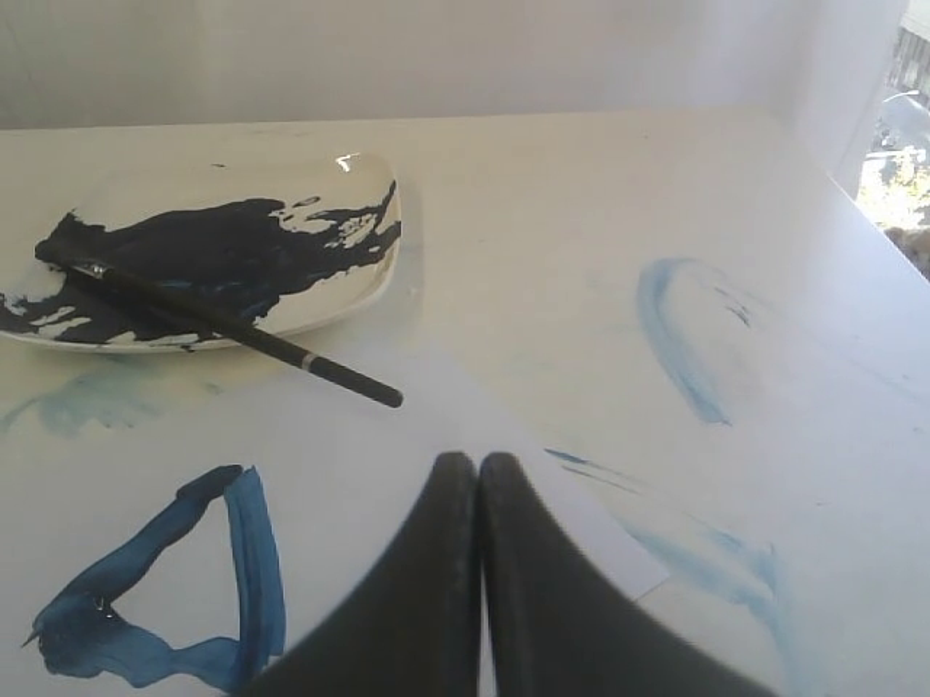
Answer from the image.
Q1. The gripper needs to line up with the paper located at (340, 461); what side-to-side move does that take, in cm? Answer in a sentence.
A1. The lateral move that lines the hand up with the paper located at (340, 461) is 5.5 cm to the left.

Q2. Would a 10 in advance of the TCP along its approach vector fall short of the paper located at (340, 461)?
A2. no

